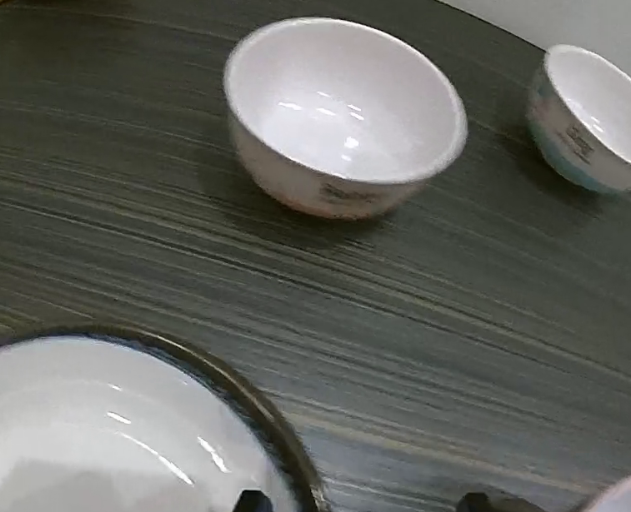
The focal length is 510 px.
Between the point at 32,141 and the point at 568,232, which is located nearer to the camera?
the point at 32,141

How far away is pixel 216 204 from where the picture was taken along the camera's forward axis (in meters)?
0.252

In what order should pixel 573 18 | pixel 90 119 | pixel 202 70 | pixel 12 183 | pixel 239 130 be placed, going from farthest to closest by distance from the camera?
pixel 573 18 → pixel 202 70 → pixel 90 119 → pixel 12 183 → pixel 239 130

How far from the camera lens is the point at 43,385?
0.161 metres

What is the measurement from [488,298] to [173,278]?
15.9cm

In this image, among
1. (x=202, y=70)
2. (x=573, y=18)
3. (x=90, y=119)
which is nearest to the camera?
(x=90, y=119)

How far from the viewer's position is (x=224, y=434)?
16.2 cm

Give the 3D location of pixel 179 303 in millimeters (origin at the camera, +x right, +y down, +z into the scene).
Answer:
(-61, 20, 224)

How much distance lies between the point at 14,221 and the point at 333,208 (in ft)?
0.521

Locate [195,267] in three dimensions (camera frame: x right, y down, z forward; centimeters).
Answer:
(-5.5, 0.4, 23.4)

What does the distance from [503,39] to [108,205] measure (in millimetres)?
337

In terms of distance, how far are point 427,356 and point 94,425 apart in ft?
0.497

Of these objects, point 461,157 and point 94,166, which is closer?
point 94,166

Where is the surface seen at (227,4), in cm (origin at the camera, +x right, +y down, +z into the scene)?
(-6.5, -18.4, 33.5)

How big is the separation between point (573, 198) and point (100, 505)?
0.323 m

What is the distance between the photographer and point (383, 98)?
26.6 centimetres

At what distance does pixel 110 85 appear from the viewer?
0.279 meters

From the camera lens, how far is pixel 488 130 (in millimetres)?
324

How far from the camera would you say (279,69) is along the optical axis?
0.811 ft

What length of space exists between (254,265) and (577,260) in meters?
0.194

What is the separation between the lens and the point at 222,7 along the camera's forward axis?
13.06 inches

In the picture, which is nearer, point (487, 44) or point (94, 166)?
point (94, 166)

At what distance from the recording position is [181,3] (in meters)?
0.328
